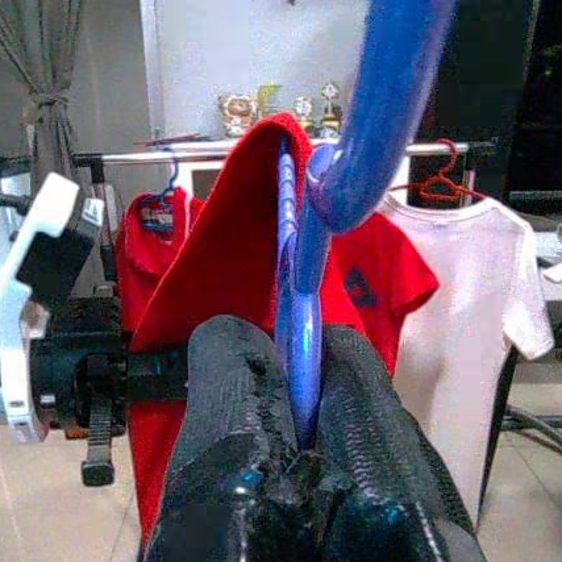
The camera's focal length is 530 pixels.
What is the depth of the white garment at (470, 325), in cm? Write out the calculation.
Real size ≈ 54.3 cm
Opposite edges: (461, 208), (482, 477)
Size in pixels = √((482 - 461)² + (477 - 208)²) = 270 px
Depth = focal length × real size / size in pixels = 530 × 54.3 / 270 = 106.6 cm
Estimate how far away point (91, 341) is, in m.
0.254
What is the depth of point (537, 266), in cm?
91.4
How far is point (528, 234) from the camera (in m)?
0.907
